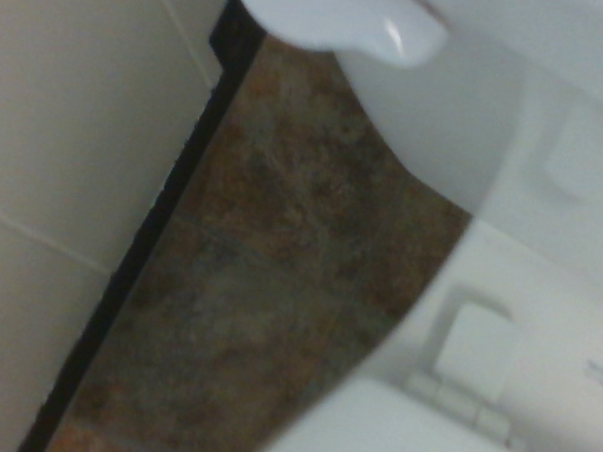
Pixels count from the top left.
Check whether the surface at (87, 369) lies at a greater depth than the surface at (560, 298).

Yes.

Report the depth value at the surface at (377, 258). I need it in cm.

97.4

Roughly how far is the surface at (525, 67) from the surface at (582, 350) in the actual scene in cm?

29.6

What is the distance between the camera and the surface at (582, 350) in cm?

55.9

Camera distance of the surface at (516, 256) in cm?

57.2

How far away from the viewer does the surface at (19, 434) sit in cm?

83.5

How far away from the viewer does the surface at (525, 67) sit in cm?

30.2

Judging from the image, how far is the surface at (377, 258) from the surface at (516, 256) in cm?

40.5

